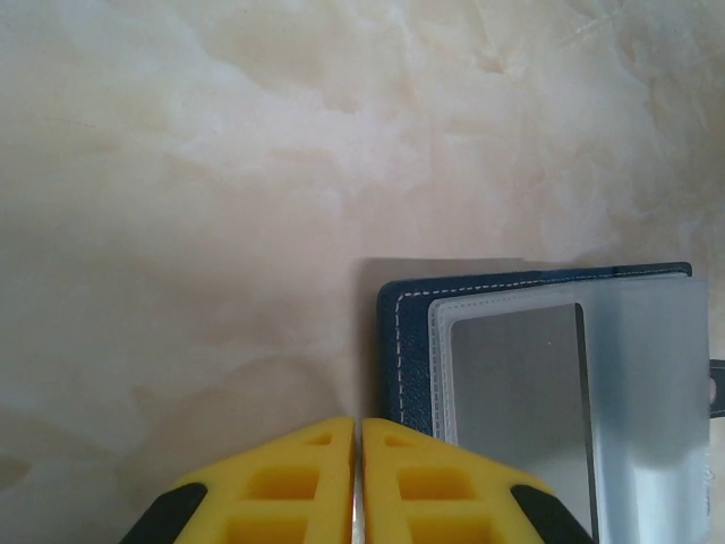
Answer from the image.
> please estimate depth for the dark grey credit card at x=515, y=397
Give it in m. Number only.
0.12
> Which of the point at x=306, y=32 and the point at x=697, y=289 is at the front, depth-wise?
point at x=306, y=32
> I need the depth offset of the point at x=644, y=69 relative to the point at x=468, y=355, please. Give it in m. Number only.
0.07
> Of the point at x=230, y=91 and the point at x=699, y=127, which sits deeper in the scene?
point at x=699, y=127
> depth from camera for the point at x=569, y=179
Give it in m. Number only.
0.15
